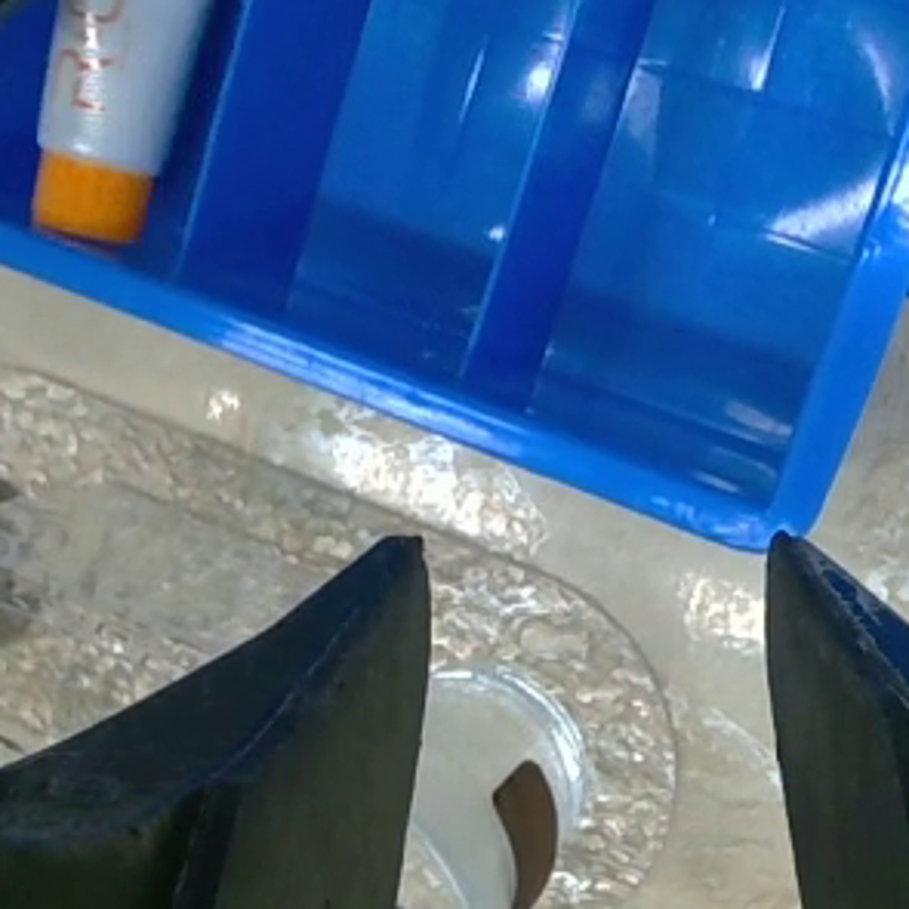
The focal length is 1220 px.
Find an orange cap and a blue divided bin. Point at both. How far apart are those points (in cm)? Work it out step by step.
Orange cap: pixel (90, 201), depth ~ 31.1 cm
Blue divided bin: pixel (617, 23), depth ~ 30.8 cm
Difference in the image plane ~ 14.3 cm
Depth difference = 31.1 - 30.8 = 0.3 cm
Straight-line distance = sqrt(difference in the image plane**2 + depth difference**2) = sqrt(14.3**2 + 0.3**2) = 14.3 cm
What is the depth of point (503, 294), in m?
0.297
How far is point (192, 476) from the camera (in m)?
0.386
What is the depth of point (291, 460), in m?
0.377
